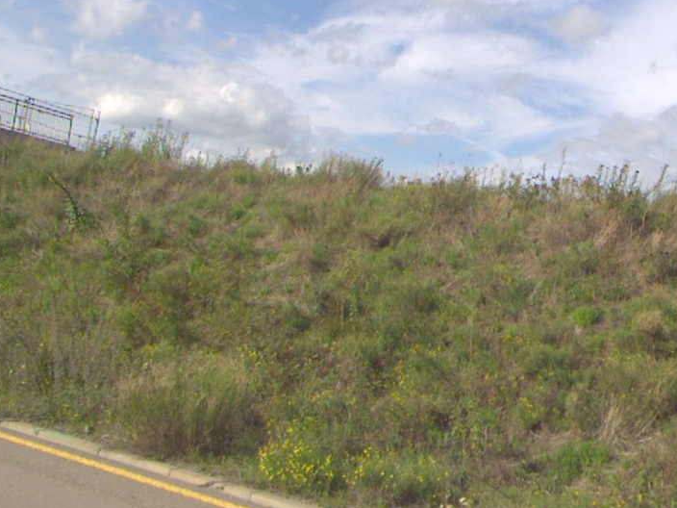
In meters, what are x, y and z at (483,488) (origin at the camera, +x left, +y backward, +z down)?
(-1.24, -8.02, 1.94)

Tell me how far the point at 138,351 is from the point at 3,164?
16.9m

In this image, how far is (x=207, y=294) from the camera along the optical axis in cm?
1602

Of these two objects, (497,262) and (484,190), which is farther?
(484,190)

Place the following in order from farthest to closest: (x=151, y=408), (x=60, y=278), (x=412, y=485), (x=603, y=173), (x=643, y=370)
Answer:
(x=60, y=278) → (x=603, y=173) → (x=643, y=370) → (x=151, y=408) → (x=412, y=485)

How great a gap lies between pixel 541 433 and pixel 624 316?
8.64 ft

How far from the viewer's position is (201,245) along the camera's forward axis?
63.0 ft

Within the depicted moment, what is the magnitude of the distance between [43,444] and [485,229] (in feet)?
29.2

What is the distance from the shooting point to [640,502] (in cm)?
741

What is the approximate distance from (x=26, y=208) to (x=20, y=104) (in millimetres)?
21997

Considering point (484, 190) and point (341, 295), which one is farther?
point (484, 190)

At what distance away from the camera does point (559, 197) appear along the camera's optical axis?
16.9 metres

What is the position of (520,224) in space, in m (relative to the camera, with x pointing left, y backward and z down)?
(-3.12, -16.02, -0.50)

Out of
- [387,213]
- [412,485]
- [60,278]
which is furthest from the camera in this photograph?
[60,278]

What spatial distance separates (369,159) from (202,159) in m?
8.47

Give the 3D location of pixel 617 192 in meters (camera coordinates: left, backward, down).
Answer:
(-4.32, -14.36, -0.94)

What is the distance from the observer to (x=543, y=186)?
16748 mm

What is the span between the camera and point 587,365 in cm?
1108

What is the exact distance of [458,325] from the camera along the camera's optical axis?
12938 millimetres

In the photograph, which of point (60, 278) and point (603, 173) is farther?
point (60, 278)

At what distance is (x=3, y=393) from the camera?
11705 mm

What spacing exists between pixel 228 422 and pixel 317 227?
8.88 metres

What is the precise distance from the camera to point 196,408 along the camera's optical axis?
28.7ft
